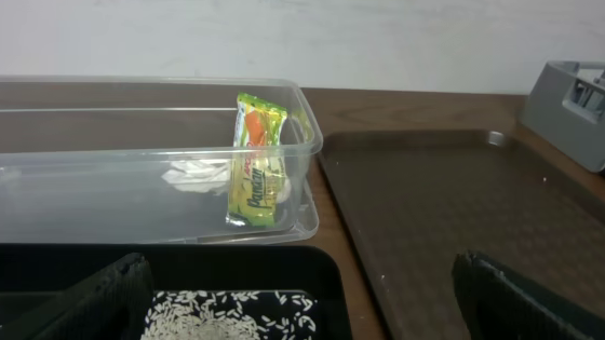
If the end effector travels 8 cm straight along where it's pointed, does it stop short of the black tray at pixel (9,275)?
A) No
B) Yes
B
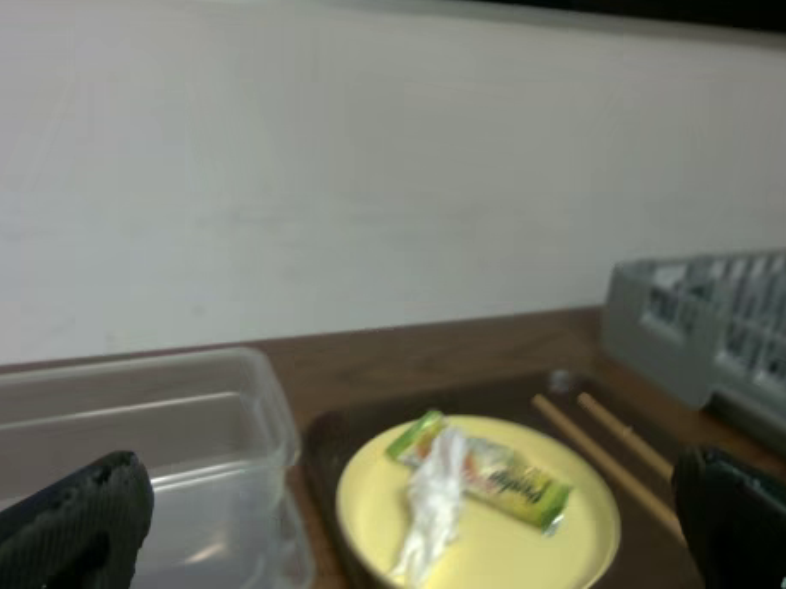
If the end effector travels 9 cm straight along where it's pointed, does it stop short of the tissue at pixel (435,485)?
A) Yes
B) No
A
